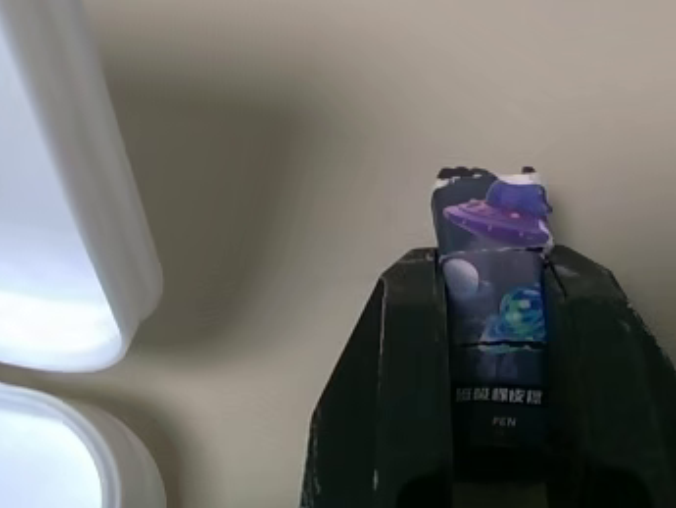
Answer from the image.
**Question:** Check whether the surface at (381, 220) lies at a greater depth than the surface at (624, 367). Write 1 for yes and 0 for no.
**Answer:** 1

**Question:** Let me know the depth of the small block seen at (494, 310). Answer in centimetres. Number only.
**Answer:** 10.0

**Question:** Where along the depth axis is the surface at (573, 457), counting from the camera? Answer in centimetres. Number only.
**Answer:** 8.1

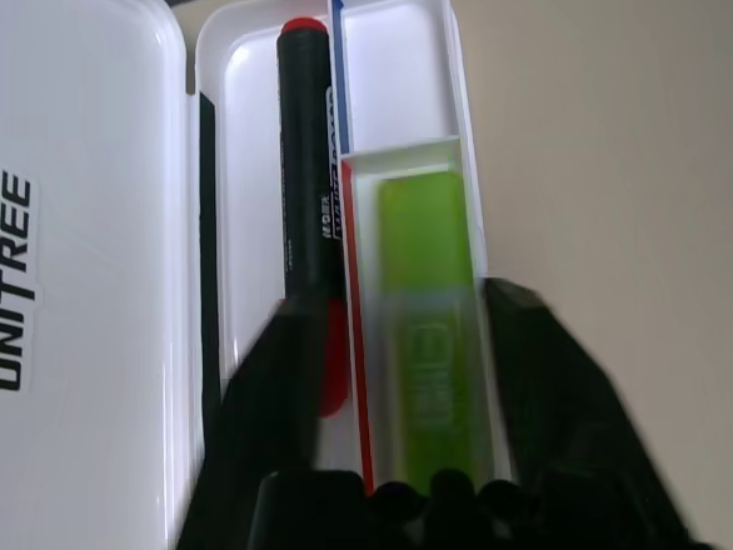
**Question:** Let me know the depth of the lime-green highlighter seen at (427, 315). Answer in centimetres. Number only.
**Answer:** 13.7

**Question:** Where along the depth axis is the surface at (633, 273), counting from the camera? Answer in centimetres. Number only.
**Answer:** 14.2

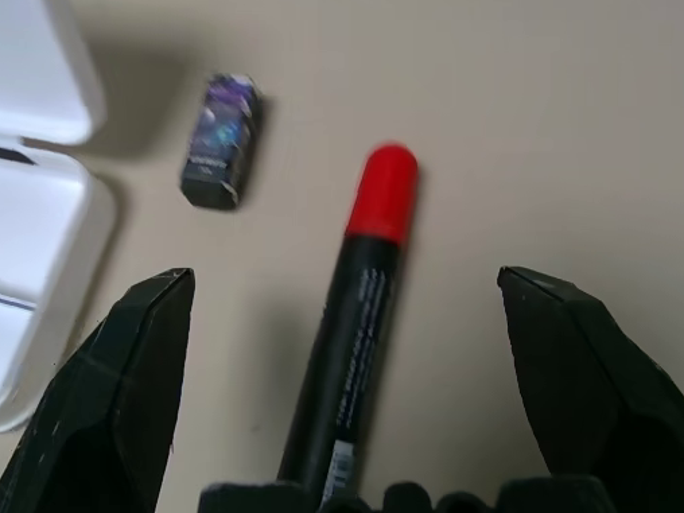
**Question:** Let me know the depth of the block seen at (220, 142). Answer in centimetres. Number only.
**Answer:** 16.4

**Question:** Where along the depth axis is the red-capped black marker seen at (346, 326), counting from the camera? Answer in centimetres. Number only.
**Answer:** 14.1

